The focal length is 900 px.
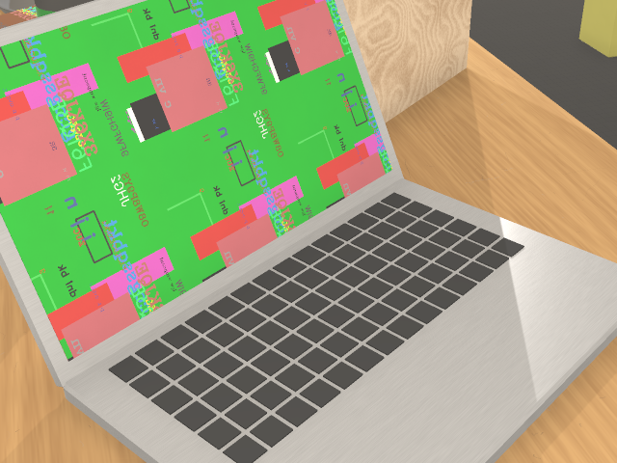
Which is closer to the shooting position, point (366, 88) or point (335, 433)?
point (335, 433)

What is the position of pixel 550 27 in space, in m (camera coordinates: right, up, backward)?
(0.754, 0.634, -2.786)

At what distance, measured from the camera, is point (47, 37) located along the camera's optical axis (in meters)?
0.50

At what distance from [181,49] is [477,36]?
2303 millimetres

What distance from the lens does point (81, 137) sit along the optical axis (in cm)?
51.4

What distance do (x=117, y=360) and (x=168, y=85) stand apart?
17.1cm

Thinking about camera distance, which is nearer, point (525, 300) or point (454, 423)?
point (454, 423)

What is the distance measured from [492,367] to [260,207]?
18.8 cm

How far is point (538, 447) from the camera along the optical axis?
469 mm

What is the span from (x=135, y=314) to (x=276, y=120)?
16.9 cm

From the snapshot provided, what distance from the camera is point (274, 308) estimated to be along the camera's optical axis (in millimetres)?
552

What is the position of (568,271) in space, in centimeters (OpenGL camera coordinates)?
(16.9, -2.6, -58.1)

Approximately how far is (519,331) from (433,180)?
0.21 metres

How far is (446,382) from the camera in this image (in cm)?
49.4

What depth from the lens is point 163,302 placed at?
0.54 meters

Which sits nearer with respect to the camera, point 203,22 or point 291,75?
point 203,22

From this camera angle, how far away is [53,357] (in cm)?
49.6

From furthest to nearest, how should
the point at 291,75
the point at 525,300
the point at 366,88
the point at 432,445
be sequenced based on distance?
the point at 366,88 > the point at 291,75 > the point at 525,300 > the point at 432,445

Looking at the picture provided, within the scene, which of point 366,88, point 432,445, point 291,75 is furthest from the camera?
point 366,88

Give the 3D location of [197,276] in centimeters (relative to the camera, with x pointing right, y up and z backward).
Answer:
(-7.0, -2.8, -56.1)

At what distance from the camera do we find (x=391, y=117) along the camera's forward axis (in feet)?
2.64

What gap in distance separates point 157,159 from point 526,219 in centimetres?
27.8

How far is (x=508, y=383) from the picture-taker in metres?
0.49
